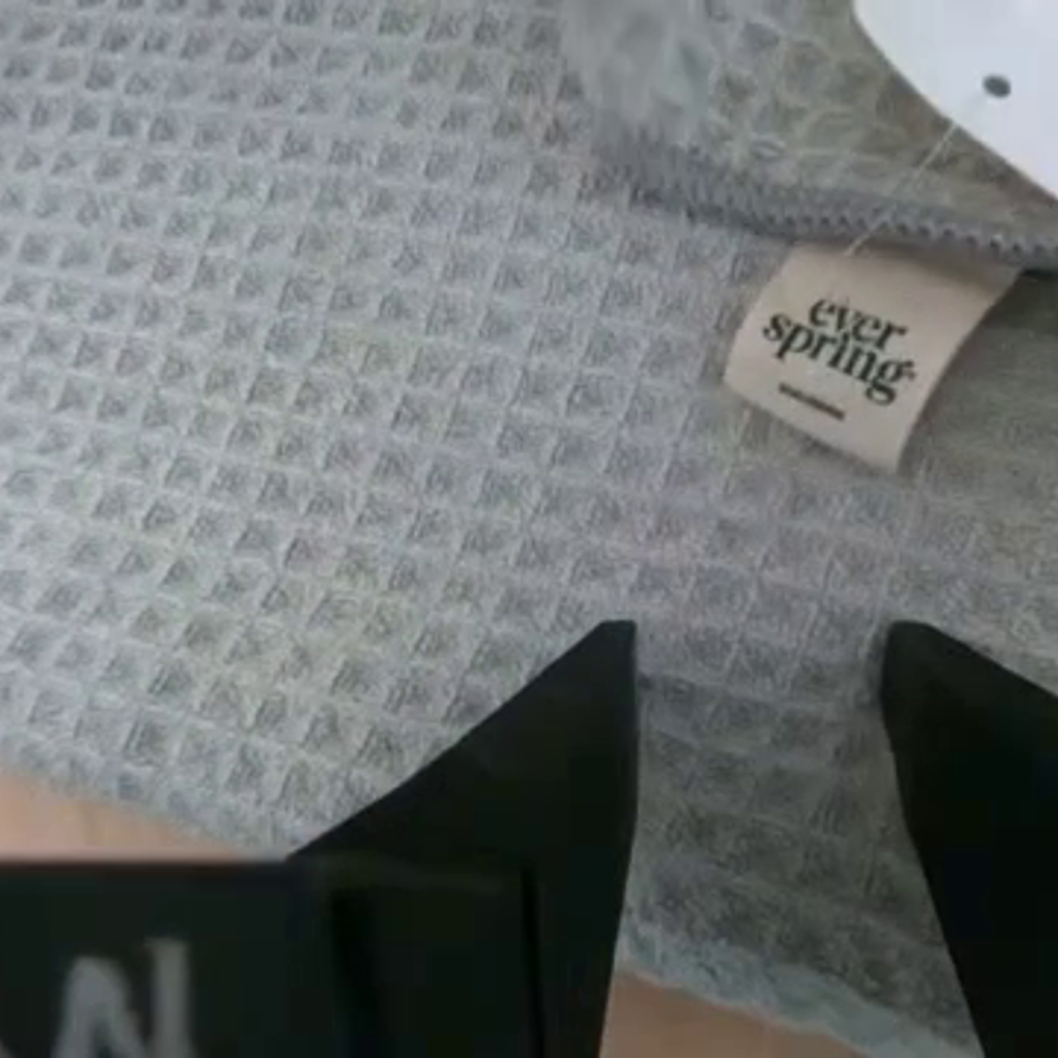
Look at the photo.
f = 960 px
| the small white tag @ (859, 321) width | 22 mm |
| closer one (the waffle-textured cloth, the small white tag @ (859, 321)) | The small white tag |
